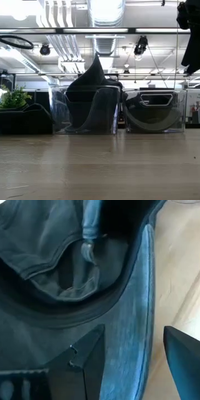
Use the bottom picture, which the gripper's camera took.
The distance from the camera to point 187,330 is 14.1 centimeters.
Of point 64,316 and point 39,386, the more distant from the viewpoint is point 64,316.
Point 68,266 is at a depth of 17.7 centimeters.
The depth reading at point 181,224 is 17.2 centimeters.
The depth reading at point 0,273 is 17.6 centimeters.
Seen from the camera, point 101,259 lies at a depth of 16.5 centimeters.
